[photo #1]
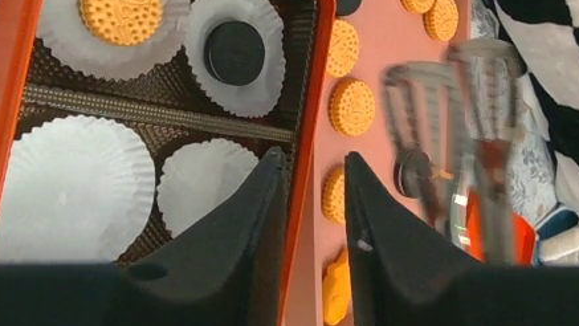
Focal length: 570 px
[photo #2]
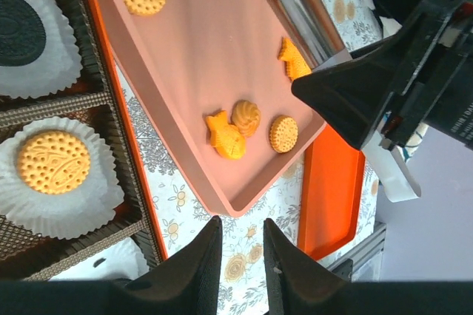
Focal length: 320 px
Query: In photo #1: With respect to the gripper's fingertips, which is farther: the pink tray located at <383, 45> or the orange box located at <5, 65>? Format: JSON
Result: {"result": "pink tray"}
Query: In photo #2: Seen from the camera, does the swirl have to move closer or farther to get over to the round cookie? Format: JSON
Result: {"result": "closer"}
